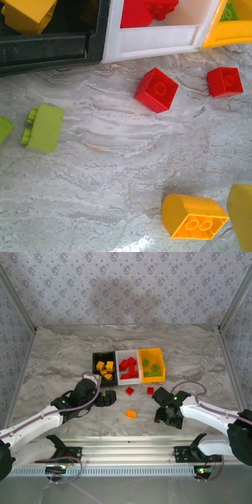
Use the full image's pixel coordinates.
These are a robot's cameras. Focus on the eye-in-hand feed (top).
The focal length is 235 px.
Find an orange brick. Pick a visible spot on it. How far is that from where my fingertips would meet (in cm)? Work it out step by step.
Where the fingertips would meet: at (111, 197), depth: about 9.3 cm
Orange brick: at (194, 216), depth: about 20.1 cm
Forward = object depth - fingertip depth = 20.1 - 9.3 = 10.8 cm
Right of the fingertips: about 7.4 cm
Down from the fingertips: about 5.8 cm
Straight-line distance = sqrt(forward^2 + right^2 + down^2) = sqrt(10.8^2 + 7.4^2 + 5.8^2) = 14.3 cm
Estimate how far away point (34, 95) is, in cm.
19.9
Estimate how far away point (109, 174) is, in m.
0.210
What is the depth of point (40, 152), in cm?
19.0
